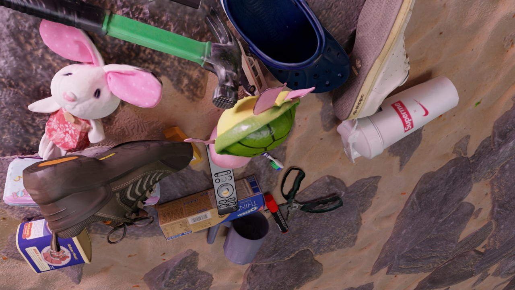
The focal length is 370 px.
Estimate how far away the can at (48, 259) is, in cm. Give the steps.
Edge pixels: (16, 245), (91, 245)
Actual size across the line of sight ≈ 13.5 cm
Apparent size = 91 - 16 = 75 px
Distance = focal length * actual size / apparent size = 370 * 13.5 / 75 = 66.6 cm
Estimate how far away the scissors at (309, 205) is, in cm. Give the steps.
Edge pixels: (277, 205), (342, 205)
Actual size across the line of sight ≈ 14.8 cm
Apparent size = 342 - 277 = 65 px
Distance = focal length * actual size / apparent size = 370 * 14.8 / 65 = 84.2 cm
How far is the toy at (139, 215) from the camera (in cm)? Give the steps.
Edge pixels: (108, 225), (158, 200)
Actual size across the line of sight ≈ 10.4 cm
Apparent size = sqrt((158 - 108)^2 + (225 - 200)^2) = 56 px
Distance = focal length * actual size / apparent size = 370 * 10.4 / 56 = 68.7 cm
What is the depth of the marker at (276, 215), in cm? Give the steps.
Edge pixels: (266, 194), (286, 232)
Actual size across the line of sight ≈ 9.9 cm
Apparent size = sqrt((286 - 266)^2 + (232 - 194)^2) = 43 px
Distance = focal length * actual size / apparent size = 370 * 9.9 / 43 = 85.2 cm
